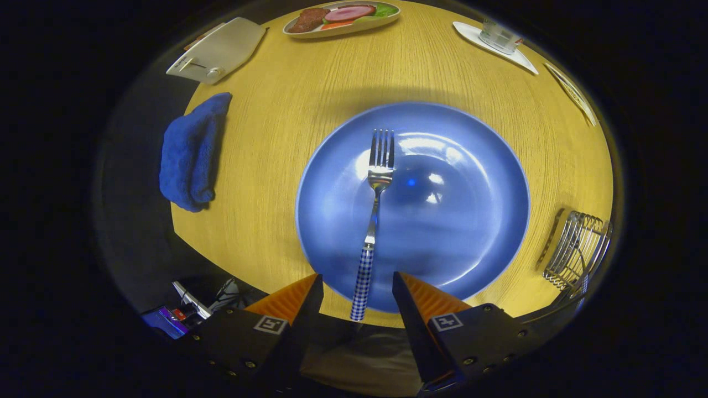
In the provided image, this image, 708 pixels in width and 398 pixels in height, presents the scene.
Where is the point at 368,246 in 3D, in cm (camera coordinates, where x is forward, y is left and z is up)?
(15.3, -0.9, -4.0)

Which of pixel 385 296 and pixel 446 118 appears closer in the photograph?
pixel 446 118

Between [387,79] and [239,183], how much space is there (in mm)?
222

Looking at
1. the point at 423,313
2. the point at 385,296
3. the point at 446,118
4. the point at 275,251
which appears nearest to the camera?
the point at 423,313

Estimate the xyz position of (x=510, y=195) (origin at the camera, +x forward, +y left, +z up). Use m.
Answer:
(0.121, -0.138, 0.011)

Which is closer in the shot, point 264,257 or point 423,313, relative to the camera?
point 423,313

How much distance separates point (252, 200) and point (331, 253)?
12.1 centimetres

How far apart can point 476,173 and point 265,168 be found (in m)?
0.216

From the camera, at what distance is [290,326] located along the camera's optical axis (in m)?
0.066

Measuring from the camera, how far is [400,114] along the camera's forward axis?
12.5cm

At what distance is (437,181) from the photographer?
0.474ft

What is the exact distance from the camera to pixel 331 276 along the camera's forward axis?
15.7 cm

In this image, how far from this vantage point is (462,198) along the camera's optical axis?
0.142 m

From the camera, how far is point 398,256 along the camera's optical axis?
0.163 meters

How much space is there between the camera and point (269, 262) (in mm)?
207

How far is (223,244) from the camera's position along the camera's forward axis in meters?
0.222

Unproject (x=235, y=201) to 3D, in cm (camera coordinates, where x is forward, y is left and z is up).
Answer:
(20.0, 16.2, 0.7)

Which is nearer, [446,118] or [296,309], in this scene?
[296,309]

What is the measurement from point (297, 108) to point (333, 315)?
0.995 ft

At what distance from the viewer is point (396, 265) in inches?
6.44

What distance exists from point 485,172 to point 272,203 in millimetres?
218

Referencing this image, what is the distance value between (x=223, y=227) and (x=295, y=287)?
0.617 ft

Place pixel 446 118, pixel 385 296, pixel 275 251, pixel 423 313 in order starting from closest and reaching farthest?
pixel 423 313 < pixel 446 118 < pixel 385 296 < pixel 275 251
